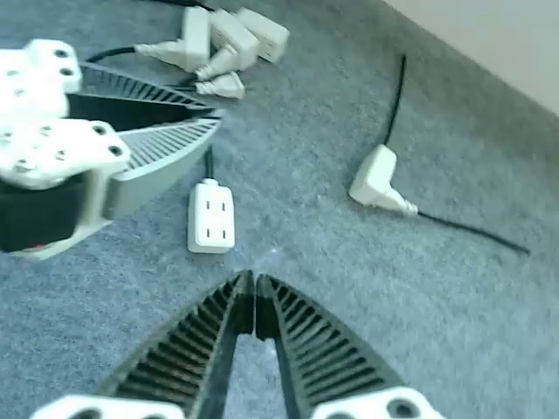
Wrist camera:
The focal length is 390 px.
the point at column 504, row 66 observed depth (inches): 17.5
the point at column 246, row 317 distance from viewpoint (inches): 4.6
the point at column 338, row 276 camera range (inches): 12.2
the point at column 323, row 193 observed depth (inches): 13.0
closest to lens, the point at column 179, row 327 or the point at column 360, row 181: point at column 179, row 327
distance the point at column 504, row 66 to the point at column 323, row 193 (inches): 11.1
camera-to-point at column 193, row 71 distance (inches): 13.1
